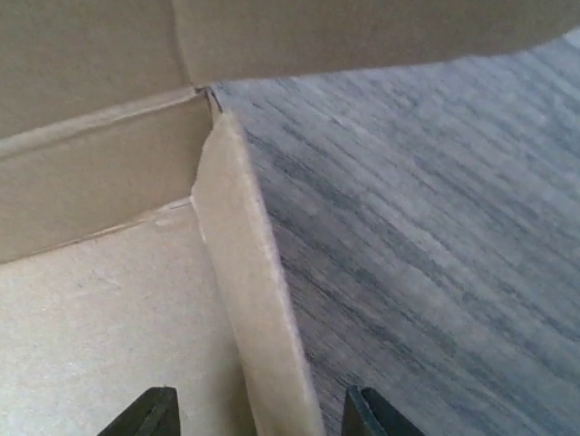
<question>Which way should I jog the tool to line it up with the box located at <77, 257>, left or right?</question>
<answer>left</answer>
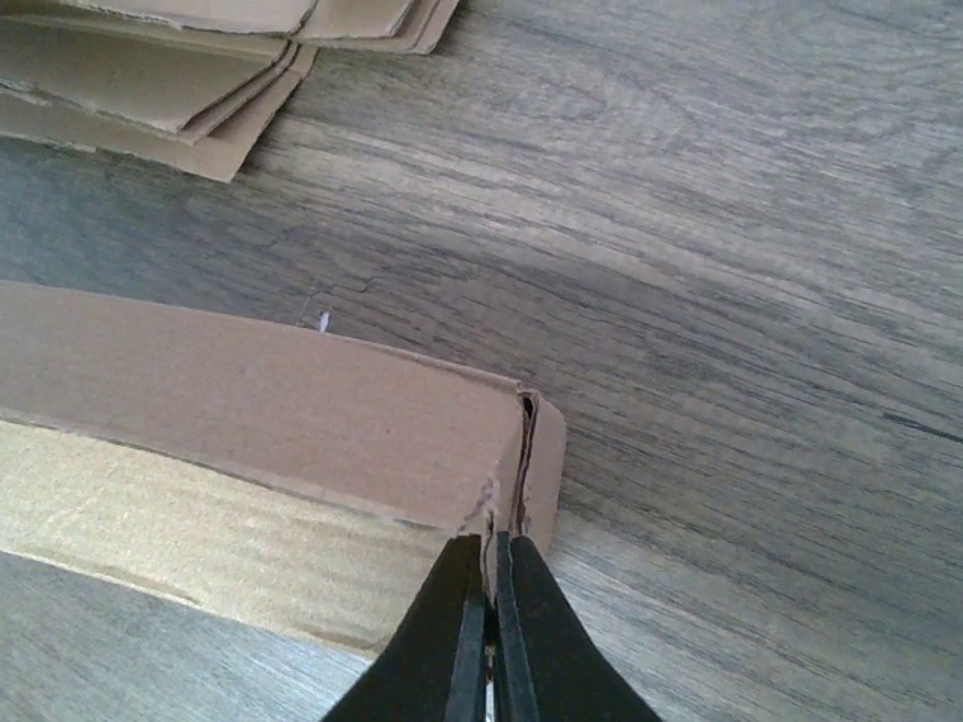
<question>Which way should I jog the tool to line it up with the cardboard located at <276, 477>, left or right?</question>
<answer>left</answer>
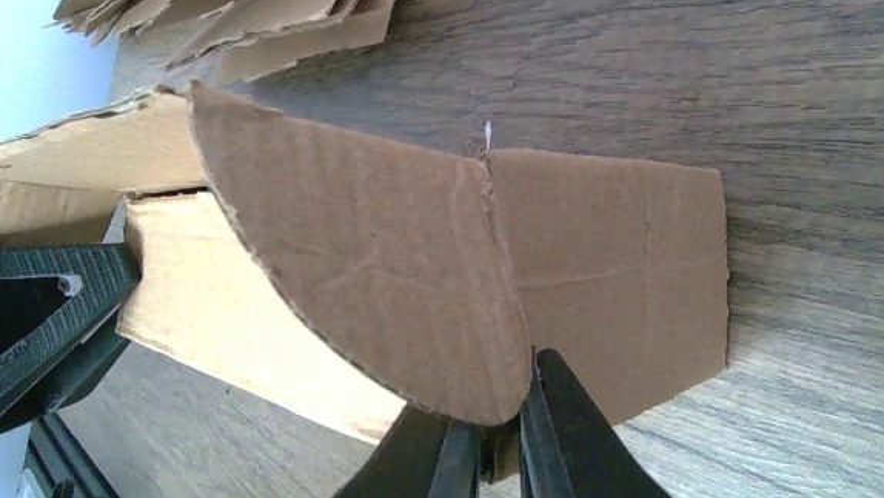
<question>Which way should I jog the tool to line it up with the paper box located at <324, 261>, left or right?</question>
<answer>left</answer>
